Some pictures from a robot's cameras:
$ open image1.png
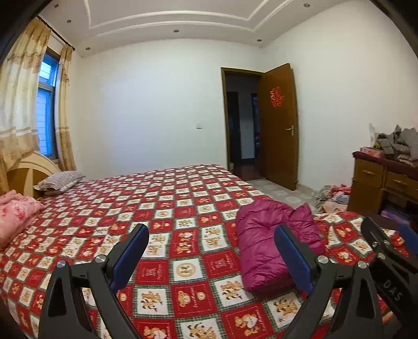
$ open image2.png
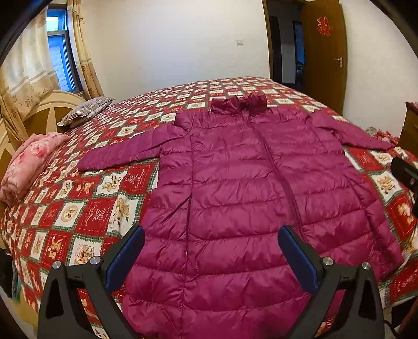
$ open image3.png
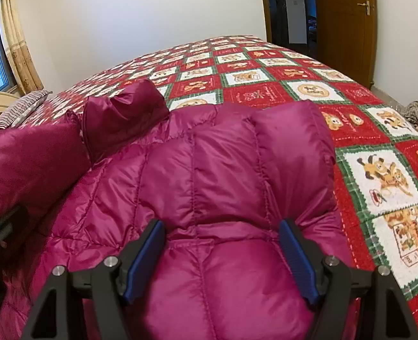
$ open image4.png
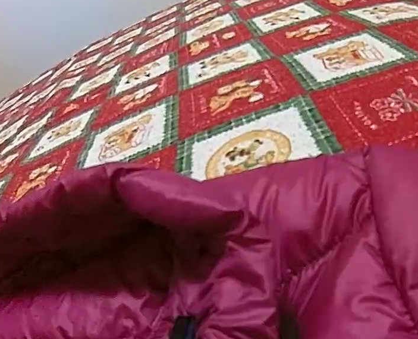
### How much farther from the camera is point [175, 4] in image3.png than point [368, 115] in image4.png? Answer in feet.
3.7 ft

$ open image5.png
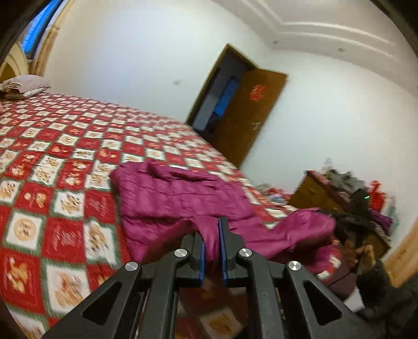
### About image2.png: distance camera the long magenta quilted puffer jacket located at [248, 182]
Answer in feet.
0.8 ft

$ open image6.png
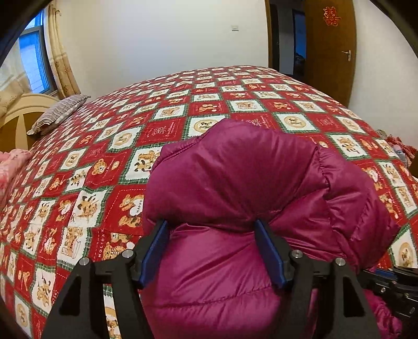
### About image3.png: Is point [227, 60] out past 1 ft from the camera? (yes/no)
Yes

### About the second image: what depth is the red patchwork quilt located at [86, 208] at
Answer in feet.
0.8 ft

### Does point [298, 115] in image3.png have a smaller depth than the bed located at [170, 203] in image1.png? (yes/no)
Yes

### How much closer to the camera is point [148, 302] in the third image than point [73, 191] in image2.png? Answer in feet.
0.7 ft

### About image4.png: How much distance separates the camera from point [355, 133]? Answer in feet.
0.6 ft

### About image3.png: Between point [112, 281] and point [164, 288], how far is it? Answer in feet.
0.1 ft

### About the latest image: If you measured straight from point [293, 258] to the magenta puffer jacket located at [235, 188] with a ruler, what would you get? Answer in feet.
0.2 ft

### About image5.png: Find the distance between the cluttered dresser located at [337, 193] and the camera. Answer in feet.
3.3 ft

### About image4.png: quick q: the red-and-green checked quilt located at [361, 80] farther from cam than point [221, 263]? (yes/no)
Yes

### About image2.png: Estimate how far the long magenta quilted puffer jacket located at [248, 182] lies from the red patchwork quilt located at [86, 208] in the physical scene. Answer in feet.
1.0 ft

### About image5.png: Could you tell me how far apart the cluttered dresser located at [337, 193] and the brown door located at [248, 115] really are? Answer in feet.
5.9 ft

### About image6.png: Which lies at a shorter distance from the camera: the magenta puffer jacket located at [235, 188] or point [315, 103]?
The magenta puffer jacket located at [235, 188]

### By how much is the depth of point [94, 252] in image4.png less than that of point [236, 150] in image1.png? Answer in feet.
12.8 ft

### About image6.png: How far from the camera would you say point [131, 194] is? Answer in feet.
0.6 ft

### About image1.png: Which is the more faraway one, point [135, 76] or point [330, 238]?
Point [135, 76]

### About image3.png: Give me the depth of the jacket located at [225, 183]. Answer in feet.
0.4 ft

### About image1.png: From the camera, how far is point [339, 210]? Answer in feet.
3.5 ft

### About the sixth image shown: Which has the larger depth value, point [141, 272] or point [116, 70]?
Point [116, 70]

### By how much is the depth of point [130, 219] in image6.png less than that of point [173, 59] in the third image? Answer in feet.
1.5 ft

